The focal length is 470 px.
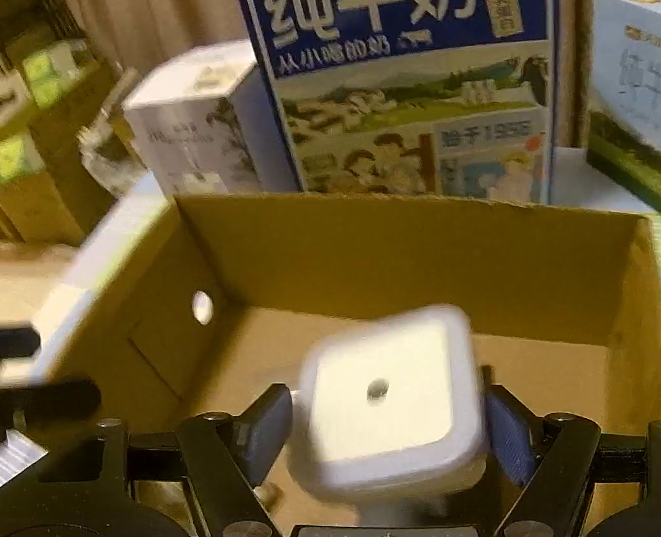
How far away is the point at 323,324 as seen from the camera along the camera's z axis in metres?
0.399

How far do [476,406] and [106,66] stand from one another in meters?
1.434

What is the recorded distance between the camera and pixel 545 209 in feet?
0.837

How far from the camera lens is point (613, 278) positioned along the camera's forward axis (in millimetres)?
266

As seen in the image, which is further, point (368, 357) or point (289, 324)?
point (289, 324)

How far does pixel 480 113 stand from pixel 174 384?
32.3 cm

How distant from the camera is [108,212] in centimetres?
121.9

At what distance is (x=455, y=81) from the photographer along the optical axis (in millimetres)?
332

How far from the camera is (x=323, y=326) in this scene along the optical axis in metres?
0.398

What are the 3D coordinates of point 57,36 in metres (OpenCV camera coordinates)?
(-1.123, -0.921, 1.542)

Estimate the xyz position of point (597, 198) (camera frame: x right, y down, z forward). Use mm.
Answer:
(271, -74, 436)

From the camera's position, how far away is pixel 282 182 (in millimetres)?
434

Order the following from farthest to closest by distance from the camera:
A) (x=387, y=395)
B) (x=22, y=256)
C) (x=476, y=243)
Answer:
1. (x=22, y=256)
2. (x=476, y=243)
3. (x=387, y=395)

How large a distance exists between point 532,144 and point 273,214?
220 millimetres

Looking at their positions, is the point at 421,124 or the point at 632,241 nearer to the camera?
the point at 632,241

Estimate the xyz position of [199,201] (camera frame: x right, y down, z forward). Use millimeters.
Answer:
(-98, -50, 349)

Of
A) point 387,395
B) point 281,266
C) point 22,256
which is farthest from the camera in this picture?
point 22,256

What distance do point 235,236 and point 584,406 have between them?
0.936 feet

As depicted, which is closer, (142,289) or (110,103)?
(142,289)

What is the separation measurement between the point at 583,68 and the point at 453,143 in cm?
99.2

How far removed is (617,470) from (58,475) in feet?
0.340

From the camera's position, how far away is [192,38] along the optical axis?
148.1cm

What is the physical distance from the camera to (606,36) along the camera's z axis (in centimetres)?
36.4
